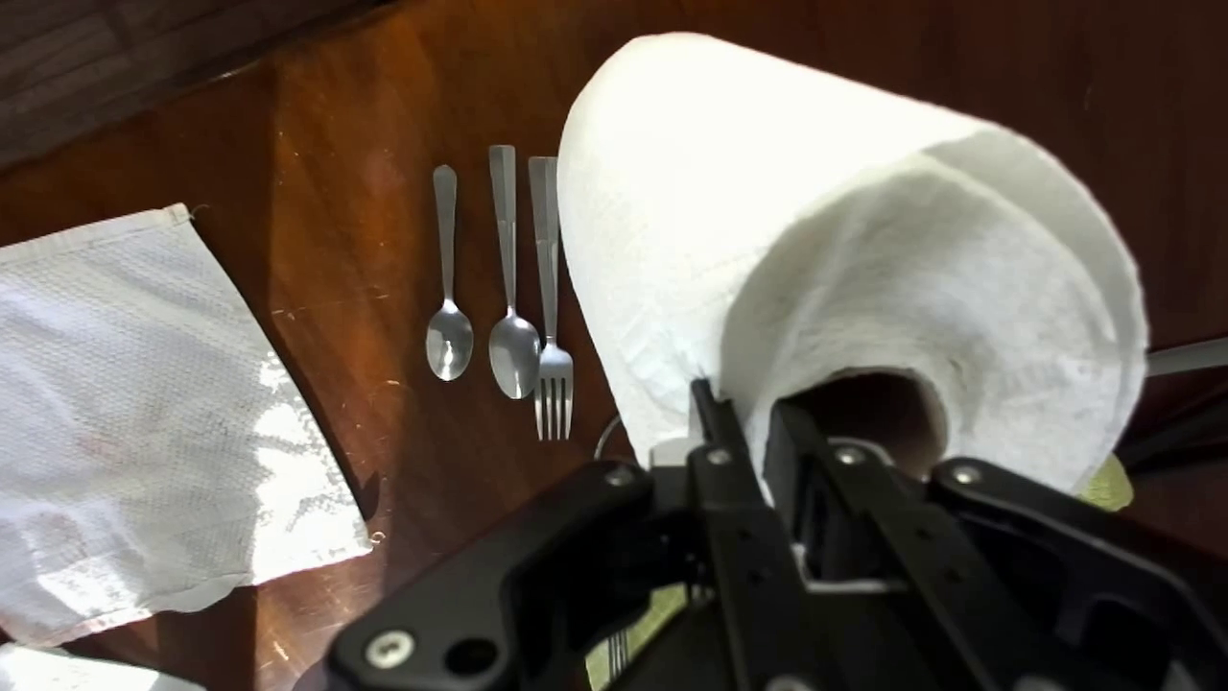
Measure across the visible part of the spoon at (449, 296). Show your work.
Physical size: about 13.3 cm
Endpoints: (449, 167), (449, 380)
Size in pixels = 380 - 167 = 213 px
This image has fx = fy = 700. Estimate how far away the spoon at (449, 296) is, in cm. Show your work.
Distance = focal length * physical size / size in pixels = 700 * 13.3 / 213 = 43.7 cm
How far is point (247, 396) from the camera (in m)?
0.468
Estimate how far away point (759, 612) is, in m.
0.081
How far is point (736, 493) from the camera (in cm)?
11.3
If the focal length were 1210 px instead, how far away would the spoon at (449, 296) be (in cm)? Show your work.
Distance = focal length * physical size / size in pixels = 1210 * 13.3 / 213 = 75.6 cm
